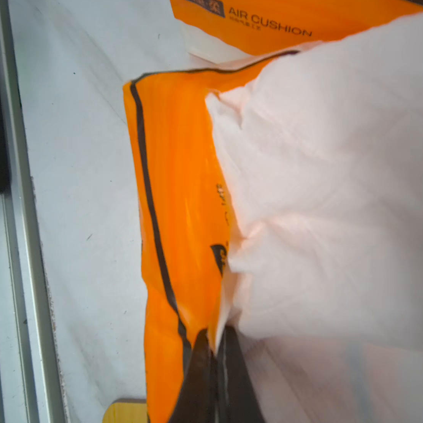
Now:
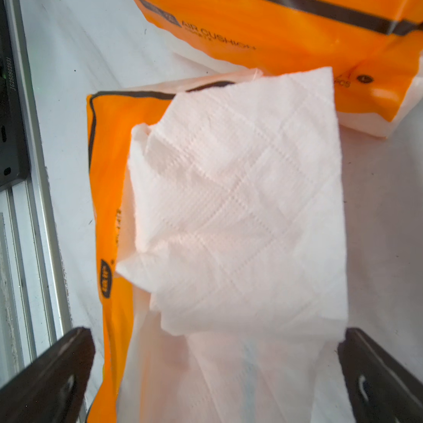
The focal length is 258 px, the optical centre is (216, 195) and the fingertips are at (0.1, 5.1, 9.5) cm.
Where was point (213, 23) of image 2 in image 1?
[270, 8]
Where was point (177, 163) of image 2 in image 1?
[280, 140]
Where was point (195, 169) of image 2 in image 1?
[302, 145]
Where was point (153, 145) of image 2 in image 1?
[250, 117]
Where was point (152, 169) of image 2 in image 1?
[252, 145]
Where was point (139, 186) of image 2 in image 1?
[235, 164]
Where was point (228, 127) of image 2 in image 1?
[350, 88]
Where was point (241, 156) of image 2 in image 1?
[369, 125]
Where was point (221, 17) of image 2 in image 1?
out of view
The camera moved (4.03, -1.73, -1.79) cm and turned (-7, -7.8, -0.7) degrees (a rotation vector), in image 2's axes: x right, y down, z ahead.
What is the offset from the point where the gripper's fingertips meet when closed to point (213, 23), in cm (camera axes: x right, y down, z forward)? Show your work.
In image 1: (270, 8)
Lens distortion: small
Without the rotation = (270, 8) rotated by (7, 7.8, 0.7) degrees = (319, -54)
Parallax in x = 319 - 213 = 106 px
Pixels from centre = 319 - 216 = 103 px
Depth = (focal length * move right - pixels from centre * move ahead) / parallax = (258 * 4.03 - 103 * (-1.79)) / 106 = (1039.74 - (-184.37)) / 106 = 1224.11 / 106 = 11.5 cm
Right of the camera ~ -0.1 cm
Down from the camera ~ -7.1 cm
From the fingertips = (right, down, depth) - fingertips = (-0.1, -7.1, 11.5) - (0.1, 5.1, 9.5) = (-0.2, -12.2, 2.0) cm
Would the fingertips close on that exact spot? no
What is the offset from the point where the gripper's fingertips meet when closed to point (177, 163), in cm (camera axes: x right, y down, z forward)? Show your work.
In image 1: (280, 140)
Lens distortion: small
Without the rotation = (280, 140) rotated by (7, 7.8, 0.7) degrees = (323, 104)
Parallax in x = 323 - 177 = 146 px
Pixels from centre = 323 - 216 = 107 px
Depth = (focal length * move right - pixels from centre * move ahead) / parallax = (258 * 4.03 - 107 * (-1.79)) / 146 = (1039.74 - (-191.53)) / 146 = 1231.27 / 146 = 8.4 cm
Right of the camera = (x - centre x) * depth / focal length = (177 - 216) * 8.4 / 258 = -1.3 cm
Down from the camera = (y - centre y) * depth / focal length = (163 - 195) * 8.4 / 258 = -1.0 cm
From the fingertips = (right, down, depth) - fingertips = (-1.3, -1.0, 8.4) - (0.1, 5.1, 9.5) = (-1.4, -6.1, -1.1) cm
Would the fingertips close on that exact spot? no
